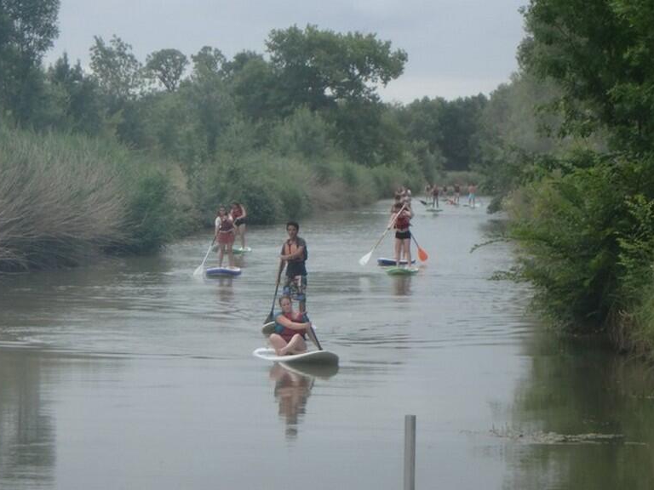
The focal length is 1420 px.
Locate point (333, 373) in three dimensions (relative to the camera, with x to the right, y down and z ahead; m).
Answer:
(0.07, 1.46, 16.09)

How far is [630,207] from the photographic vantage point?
18.0m

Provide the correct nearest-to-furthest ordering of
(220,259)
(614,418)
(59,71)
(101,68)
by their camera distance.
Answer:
(614,418)
(220,259)
(59,71)
(101,68)

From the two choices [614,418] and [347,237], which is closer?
[614,418]

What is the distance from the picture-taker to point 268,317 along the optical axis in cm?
1969

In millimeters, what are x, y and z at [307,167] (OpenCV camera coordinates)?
(-997, -4051, 73875)

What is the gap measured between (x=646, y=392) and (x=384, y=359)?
3500mm

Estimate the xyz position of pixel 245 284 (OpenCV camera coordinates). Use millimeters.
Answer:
(-1601, 780, 27951)

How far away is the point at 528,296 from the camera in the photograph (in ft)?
85.4

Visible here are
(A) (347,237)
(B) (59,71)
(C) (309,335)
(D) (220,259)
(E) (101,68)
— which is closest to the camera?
(C) (309,335)

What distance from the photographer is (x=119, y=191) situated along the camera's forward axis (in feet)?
117

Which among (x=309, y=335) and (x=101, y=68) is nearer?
(x=309, y=335)

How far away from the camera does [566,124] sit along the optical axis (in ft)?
65.9

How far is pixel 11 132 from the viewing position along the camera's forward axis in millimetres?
33591

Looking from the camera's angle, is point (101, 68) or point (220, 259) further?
point (101, 68)

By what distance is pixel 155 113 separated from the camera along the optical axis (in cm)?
7478

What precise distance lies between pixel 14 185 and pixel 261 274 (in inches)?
218

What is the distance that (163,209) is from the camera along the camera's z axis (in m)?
38.9

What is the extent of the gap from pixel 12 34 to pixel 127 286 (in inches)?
1194

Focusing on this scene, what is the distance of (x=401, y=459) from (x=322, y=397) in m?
3.13

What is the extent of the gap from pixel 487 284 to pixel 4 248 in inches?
380

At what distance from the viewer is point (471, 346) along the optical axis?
18855 mm

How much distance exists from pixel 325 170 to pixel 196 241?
32.9 metres
